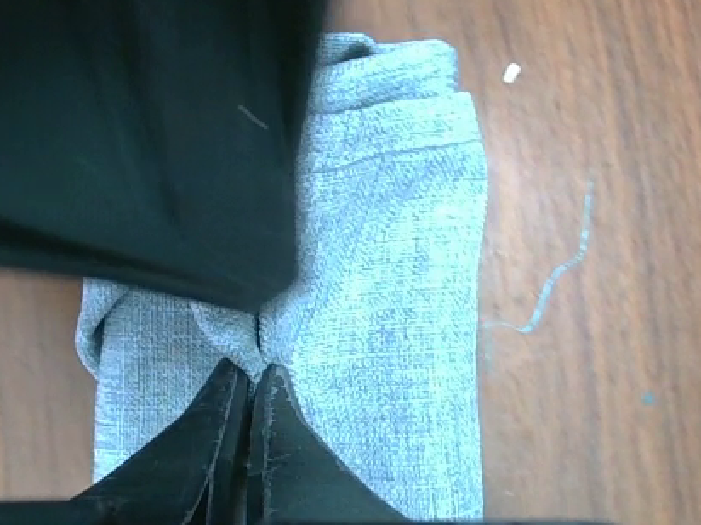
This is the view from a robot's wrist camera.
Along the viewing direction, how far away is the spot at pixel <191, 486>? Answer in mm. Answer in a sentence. The estimated depth of the spot at pixel <191, 486> from the camera is 79 mm.
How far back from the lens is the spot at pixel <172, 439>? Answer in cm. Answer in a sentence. Looking through the camera, the spot at pixel <172, 439> is about 9.6 cm away.
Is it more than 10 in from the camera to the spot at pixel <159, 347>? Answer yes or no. No
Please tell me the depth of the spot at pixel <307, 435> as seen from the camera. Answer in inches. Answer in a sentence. The estimated depth of the spot at pixel <307, 435> from the camera is 3.9 in.
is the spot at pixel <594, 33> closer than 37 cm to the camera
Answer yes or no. Yes
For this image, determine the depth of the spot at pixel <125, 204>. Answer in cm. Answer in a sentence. The range from the camera to the spot at pixel <125, 204> is 8.7 cm.
